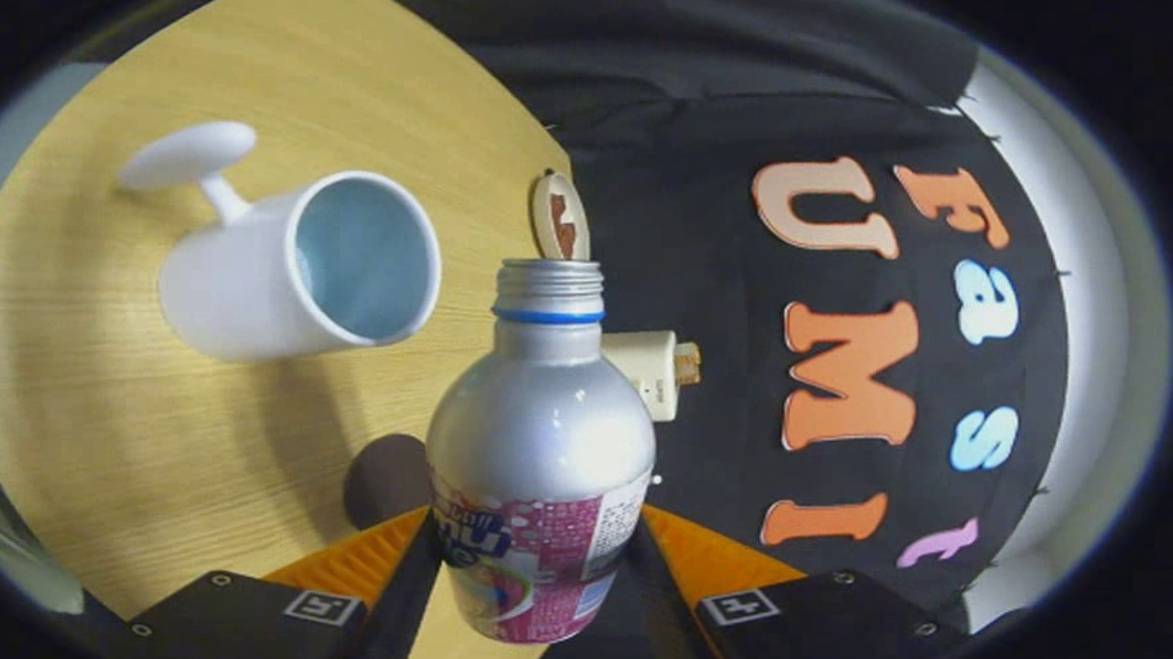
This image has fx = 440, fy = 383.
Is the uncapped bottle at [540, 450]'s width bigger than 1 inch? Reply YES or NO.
YES.
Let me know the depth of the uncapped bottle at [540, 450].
3.7 inches.
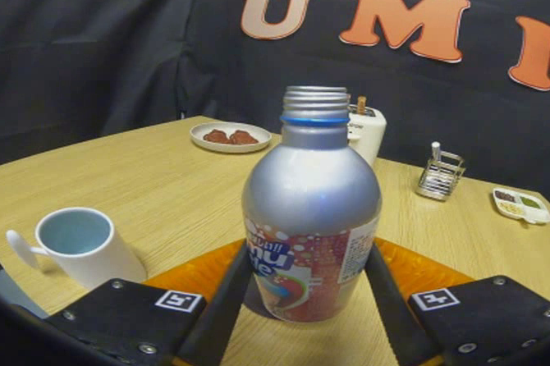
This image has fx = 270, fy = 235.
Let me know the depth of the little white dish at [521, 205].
18.4 inches.
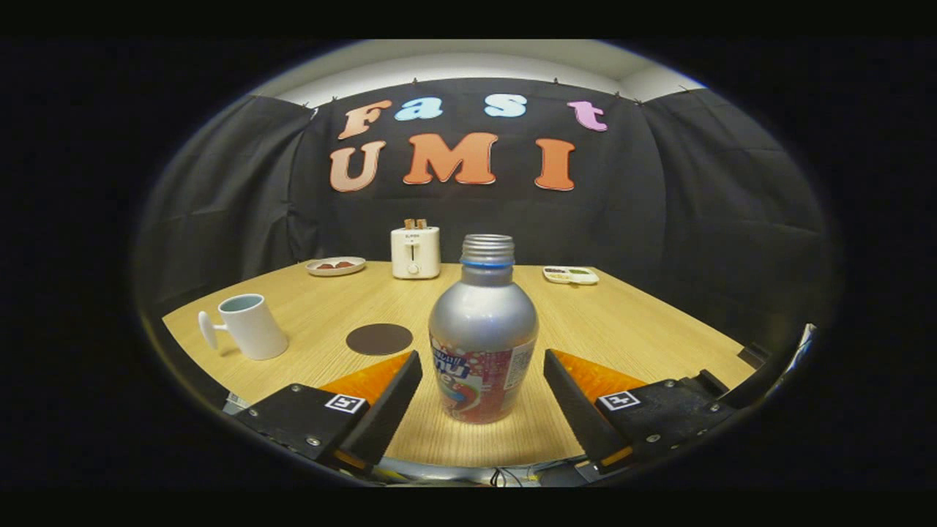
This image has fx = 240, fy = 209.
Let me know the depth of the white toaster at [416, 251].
24.9 inches.
